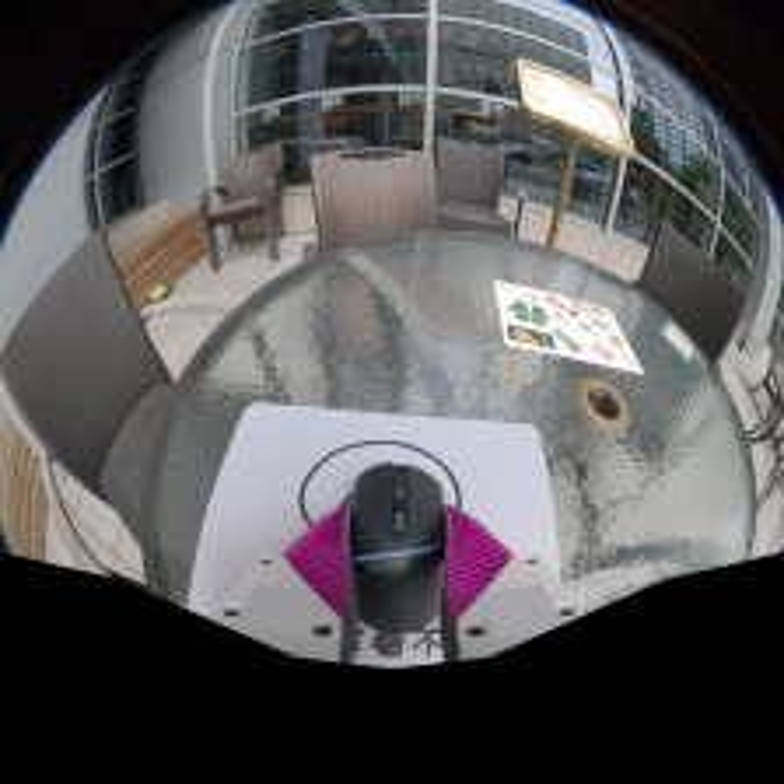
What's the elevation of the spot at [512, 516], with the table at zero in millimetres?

about 0 millimetres

